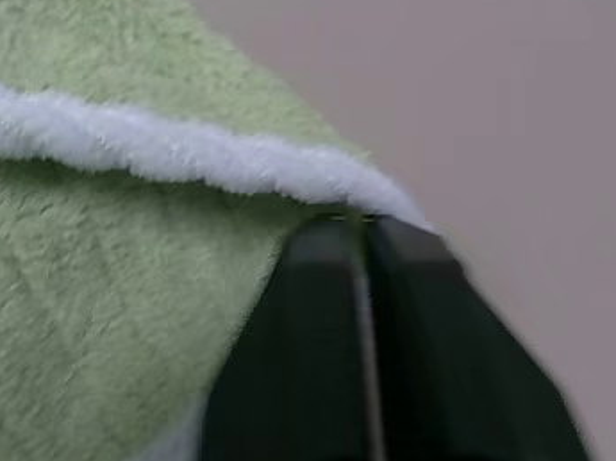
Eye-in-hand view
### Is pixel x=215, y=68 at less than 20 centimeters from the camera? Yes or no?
yes

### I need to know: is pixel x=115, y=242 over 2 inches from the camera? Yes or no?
yes

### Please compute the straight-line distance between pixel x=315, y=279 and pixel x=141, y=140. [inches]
About 1.1 inches apart.

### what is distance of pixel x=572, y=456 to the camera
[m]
Roughly 0.066 meters from the viewpoint.

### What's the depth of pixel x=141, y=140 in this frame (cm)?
8.6 centimeters, roughly.

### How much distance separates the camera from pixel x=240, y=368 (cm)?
I'd estimate 7.2 centimeters.

